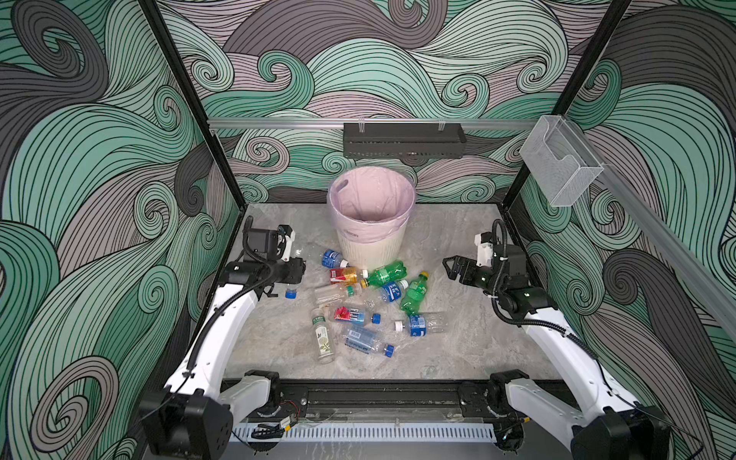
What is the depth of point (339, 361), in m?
0.819
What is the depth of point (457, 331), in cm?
87.8
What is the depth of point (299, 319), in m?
0.898
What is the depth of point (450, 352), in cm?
83.6
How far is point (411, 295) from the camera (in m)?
0.924
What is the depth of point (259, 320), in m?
0.895
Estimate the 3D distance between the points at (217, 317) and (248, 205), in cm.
86.1
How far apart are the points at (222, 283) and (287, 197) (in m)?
0.796
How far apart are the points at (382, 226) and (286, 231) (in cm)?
25.7
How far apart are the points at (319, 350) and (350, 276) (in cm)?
26.0
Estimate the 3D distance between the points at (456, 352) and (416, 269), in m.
0.301
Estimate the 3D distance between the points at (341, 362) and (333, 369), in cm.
3.0
